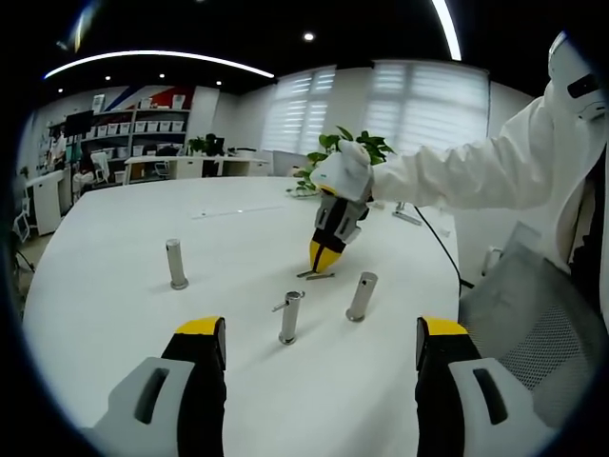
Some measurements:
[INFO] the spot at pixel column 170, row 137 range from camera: 3.35 m
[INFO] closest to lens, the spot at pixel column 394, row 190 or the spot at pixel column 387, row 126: the spot at pixel column 394, row 190
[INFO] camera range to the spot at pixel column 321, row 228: 0.32 m
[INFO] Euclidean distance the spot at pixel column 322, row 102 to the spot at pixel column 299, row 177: 2.01 m
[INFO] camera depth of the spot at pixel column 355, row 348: 0.19 m
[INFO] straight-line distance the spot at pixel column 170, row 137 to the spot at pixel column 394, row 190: 5.11 m
